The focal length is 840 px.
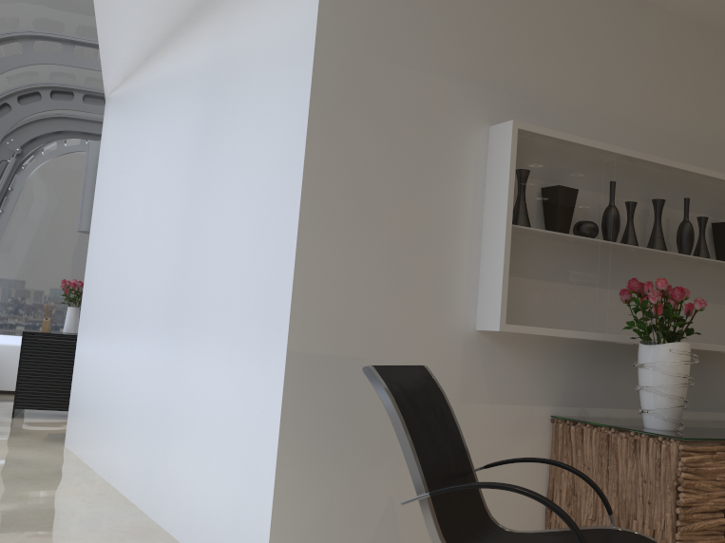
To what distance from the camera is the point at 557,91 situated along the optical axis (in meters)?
3.98

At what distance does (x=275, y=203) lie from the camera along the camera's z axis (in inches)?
140

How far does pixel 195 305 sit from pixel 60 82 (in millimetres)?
4723

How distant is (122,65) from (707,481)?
4.93 meters

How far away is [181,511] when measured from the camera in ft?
13.7

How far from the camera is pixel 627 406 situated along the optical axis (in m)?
4.13

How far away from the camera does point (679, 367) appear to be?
11.5 feet

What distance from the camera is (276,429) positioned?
3.27 meters

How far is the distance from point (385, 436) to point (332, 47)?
63.0 inches

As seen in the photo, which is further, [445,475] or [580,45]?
[580,45]

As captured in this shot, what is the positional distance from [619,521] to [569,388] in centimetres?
69

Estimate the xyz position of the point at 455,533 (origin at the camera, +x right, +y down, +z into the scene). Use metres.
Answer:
(0.30, 0.83, 2.70)

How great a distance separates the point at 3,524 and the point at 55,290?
7542mm

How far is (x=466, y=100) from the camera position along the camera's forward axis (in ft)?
12.2

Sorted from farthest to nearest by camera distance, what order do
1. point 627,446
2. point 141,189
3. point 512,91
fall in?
point 141,189 → point 512,91 → point 627,446

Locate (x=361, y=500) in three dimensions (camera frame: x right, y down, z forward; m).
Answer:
(0.00, 0.92, 3.41)

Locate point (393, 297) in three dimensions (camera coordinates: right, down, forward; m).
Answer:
(0.13, 0.11, 3.51)

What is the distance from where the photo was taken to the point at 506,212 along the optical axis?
360cm

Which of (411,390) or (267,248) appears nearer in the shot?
(411,390)

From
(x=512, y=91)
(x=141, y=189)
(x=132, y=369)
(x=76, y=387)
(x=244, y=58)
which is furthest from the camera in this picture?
(x=76, y=387)

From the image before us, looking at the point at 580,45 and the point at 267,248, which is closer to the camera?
the point at 267,248

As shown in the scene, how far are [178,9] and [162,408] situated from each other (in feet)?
7.67

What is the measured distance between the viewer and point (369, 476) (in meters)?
3.43
